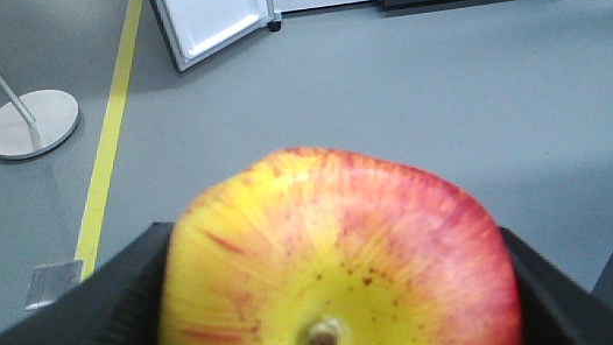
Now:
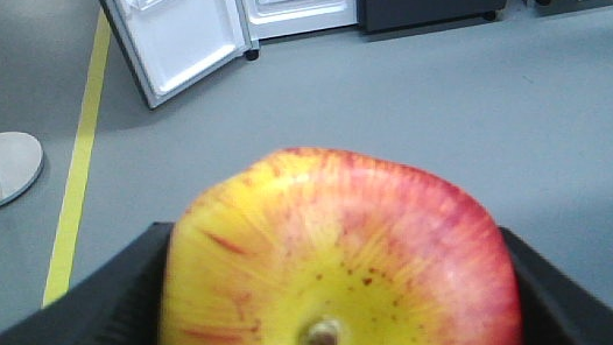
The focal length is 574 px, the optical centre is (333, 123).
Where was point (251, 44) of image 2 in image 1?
[274, 16]
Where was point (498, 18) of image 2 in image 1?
out of view
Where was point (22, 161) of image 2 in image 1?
[60, 116]
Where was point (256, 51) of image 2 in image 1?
[279, 23]
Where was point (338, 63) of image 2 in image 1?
[356, 36]
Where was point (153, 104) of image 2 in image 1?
[181, 67]
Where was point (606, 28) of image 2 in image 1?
out of view
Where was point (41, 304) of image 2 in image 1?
[77, 241]
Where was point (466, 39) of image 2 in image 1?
[480, 16]
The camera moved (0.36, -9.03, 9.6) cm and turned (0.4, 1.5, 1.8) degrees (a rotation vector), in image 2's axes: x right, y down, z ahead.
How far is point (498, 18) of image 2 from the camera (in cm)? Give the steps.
In image 1: out of view, so can't triangulate
Estimated depth ≈ 191.7 cm
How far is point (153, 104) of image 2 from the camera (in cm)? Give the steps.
In image 1: (181, 67)
Lens distortion: small
With the camera's turn undone = (181, 67) rotated by (-0.4, -1.5, -1.8) degrees = (163, 76)
Parallax in y = 76 - 104 = -28 px
Pixels from centre = 76 - 123 = -47 px
Depth = (focal length × move down - pixels from centre × move ahead) / parallax = (574 × (-9.03) - (-47) × 9.6) / (-28) = (-5183.22 - (-451.2)) / (-28) = -4732.02 / (-28) = 169.0 cm
